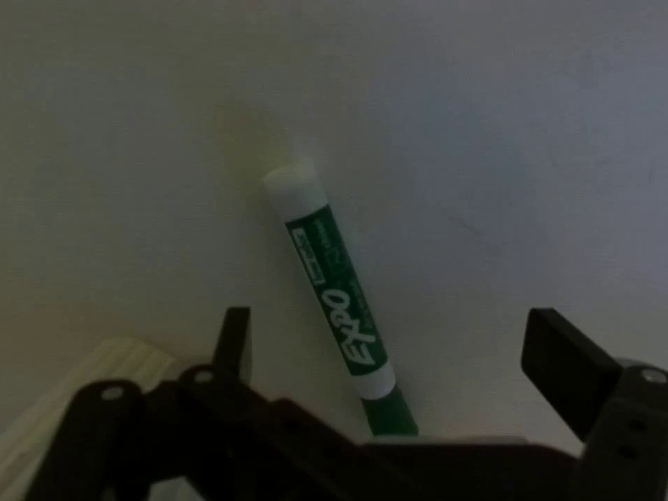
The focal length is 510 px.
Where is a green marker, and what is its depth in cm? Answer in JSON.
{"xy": [292, 183], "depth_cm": 18.2}
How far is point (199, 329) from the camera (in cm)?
20.7
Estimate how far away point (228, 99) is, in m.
0.180
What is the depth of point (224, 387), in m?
0.110
